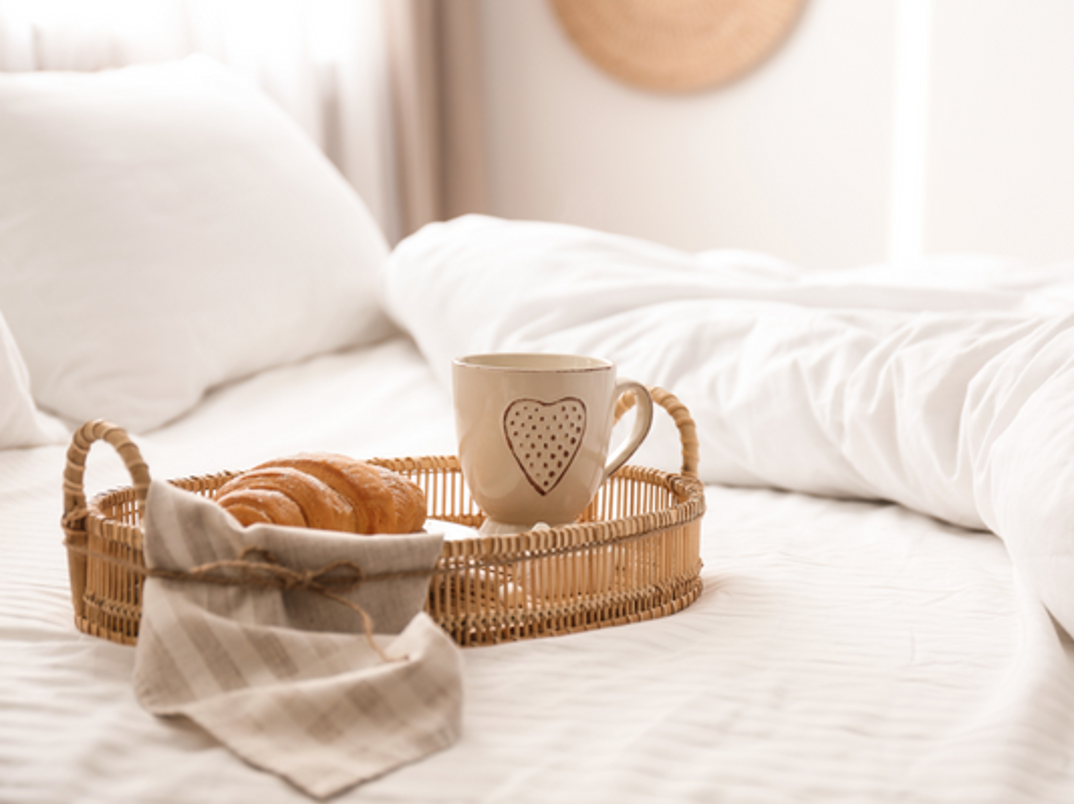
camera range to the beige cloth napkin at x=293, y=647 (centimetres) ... 82.4
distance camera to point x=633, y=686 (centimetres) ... 87.4
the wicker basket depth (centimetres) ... 91.0
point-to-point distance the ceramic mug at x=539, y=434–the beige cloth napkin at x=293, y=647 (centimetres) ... 23.5
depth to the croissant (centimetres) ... 92.7
